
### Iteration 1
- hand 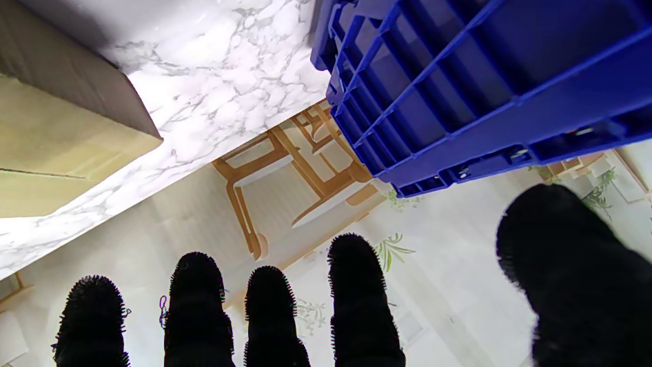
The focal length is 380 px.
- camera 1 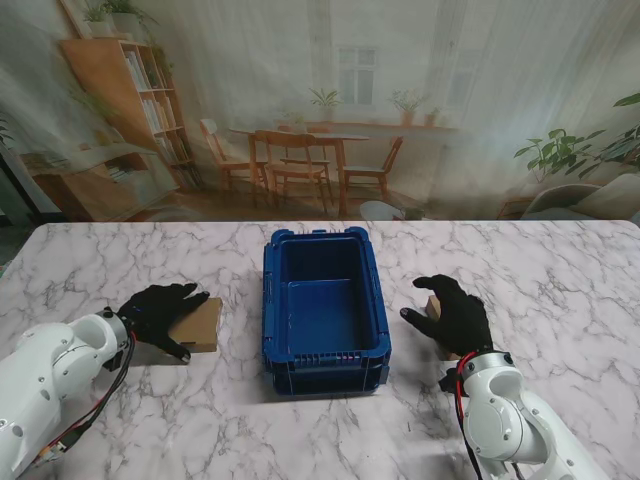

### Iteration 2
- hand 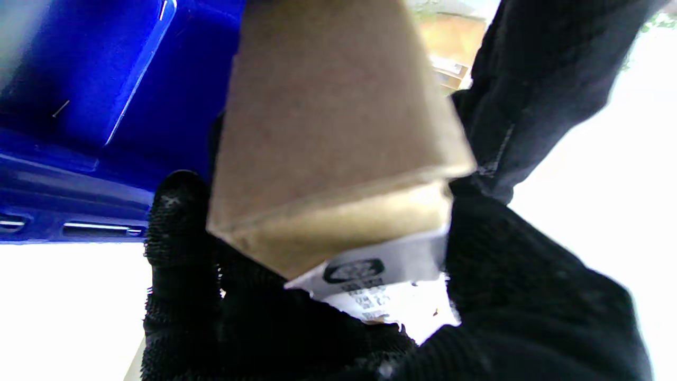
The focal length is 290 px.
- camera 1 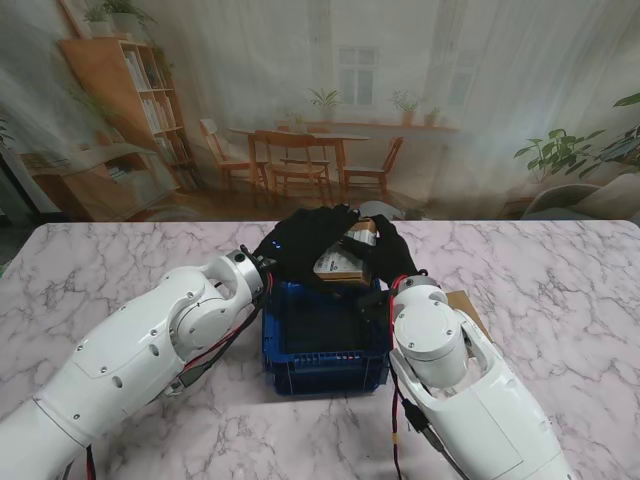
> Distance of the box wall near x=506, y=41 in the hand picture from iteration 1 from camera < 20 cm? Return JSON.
{"estimate": true}
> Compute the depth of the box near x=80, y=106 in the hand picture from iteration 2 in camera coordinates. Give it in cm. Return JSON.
{"estimate_cm": 21.5}
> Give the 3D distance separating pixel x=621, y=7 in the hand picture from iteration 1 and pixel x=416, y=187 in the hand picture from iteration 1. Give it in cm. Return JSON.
{"estimate_cm": 17.8}
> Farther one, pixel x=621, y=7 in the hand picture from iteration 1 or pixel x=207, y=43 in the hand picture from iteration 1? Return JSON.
{"estimate": "pixel x=207, y=43 in the hand picture from iteration 1"}
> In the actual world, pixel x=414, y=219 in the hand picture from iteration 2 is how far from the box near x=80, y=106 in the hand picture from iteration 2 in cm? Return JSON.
{"estimate_cm": 26.7}
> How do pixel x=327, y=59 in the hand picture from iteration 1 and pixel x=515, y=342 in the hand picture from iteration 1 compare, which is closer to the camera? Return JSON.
{"estimate": "pixel x=327, y=59 in the hand picture from iteration 1"}
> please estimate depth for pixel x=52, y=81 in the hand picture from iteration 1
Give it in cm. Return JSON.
{"estimate_cm": 11.6}
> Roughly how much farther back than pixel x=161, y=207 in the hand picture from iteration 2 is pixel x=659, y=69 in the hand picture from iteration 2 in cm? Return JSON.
{"estimate_cm": 65.5}
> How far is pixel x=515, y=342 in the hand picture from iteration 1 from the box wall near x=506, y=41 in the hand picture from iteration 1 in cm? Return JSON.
{"estimate_cm": 70.0}
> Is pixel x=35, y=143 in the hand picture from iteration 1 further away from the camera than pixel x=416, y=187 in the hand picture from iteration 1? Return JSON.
{"estimate": false}
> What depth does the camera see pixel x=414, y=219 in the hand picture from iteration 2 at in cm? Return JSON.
{"estimate_cm": 6.0}
